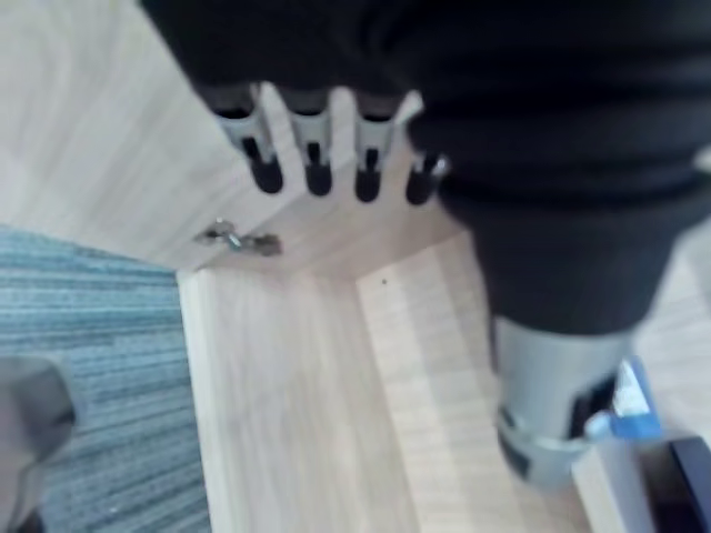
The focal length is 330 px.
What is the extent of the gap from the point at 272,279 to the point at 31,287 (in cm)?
29.0

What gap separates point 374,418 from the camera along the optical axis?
63.6cm

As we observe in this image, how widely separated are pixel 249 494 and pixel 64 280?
34.7 cm

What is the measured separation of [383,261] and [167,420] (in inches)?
17.17

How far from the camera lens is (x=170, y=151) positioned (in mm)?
275

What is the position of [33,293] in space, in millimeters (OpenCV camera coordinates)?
(-374, 22, 377)

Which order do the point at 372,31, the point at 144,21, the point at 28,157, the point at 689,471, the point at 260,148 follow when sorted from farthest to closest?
the point at 689,471
the point at 28,157
the point at 144,21
the point at 260,148
the point at 372,31

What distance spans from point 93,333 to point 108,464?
153mm

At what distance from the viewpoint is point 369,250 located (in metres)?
0.591

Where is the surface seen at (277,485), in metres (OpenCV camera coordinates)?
(-0.118, 0.284, 0.450)

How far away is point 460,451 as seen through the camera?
604 mm

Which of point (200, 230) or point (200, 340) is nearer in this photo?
point (200, 230)

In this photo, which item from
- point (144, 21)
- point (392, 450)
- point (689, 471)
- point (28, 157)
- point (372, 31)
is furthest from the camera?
point (392, 450)

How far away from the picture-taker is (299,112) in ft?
0.368

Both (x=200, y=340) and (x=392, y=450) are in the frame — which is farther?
(x=392, y=450)

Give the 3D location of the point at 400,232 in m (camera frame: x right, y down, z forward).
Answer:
(0.058, -0.069, 0.549)

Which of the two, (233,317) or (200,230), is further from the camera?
(233,317)

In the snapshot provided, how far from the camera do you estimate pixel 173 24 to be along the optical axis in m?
0.060

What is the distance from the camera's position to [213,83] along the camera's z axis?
7.5 cm

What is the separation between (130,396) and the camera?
0.418 metres

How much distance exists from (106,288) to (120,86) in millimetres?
318

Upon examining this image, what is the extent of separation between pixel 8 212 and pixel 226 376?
28.2 centimetres

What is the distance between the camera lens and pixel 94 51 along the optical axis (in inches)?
7.69
